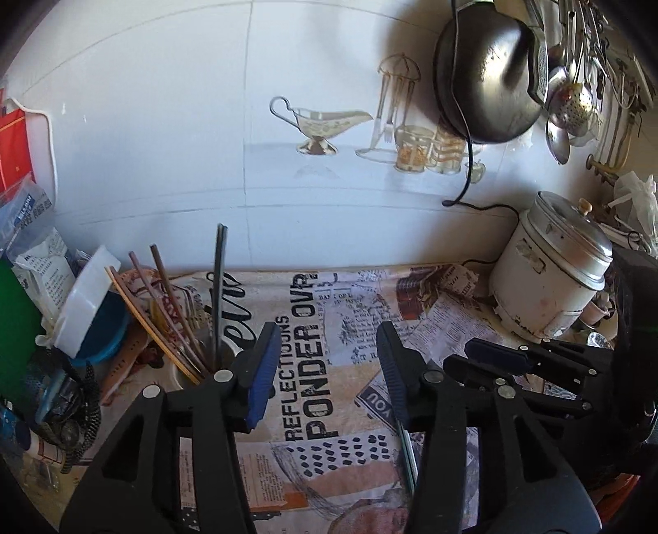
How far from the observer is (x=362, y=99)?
0.900ft

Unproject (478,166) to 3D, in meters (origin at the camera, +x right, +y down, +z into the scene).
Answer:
(0.265, -0.174, 0.369)

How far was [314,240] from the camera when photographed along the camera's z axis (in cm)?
41.4

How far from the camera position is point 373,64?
24.1 cm

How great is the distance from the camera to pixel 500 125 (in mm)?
256

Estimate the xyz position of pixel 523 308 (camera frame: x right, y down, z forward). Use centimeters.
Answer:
(38.1, 8.6, 38.4)

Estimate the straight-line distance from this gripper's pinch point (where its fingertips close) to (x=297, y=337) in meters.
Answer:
0.279

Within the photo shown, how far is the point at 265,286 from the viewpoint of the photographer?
1.394 ft

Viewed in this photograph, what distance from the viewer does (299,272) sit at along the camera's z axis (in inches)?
16.76

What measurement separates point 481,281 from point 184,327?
58.3cm

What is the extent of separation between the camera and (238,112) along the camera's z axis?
10.15 inches

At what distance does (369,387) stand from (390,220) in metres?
0.271

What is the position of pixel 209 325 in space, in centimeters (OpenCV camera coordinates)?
(-20.1, 10.2, 38.3)

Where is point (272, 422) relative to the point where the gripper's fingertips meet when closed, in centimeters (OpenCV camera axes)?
(-7.5, 17.4, 15.1)

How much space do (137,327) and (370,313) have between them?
40.8cm

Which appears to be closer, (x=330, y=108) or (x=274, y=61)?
(x=274, y=61)

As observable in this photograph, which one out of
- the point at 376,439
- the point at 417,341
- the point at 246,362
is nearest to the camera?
the point at 246,362

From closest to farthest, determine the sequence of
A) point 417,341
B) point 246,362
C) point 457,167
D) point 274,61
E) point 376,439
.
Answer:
1. point 246,362
2. point 274,61
3. point 376,439
4. point 457,167
5. point 417,341

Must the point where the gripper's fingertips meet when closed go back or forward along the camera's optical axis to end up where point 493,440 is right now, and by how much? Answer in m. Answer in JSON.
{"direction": "back", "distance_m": 0.081}

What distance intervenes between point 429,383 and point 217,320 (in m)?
0.253

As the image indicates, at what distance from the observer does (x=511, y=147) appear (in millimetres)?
346

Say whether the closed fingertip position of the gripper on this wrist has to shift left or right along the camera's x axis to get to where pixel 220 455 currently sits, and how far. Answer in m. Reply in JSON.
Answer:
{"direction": "left", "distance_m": 0.027}

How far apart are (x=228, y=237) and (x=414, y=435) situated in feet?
1.335

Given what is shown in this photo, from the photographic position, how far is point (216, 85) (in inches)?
8.88

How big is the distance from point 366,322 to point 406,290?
127 mm

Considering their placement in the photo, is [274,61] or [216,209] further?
[216,209]
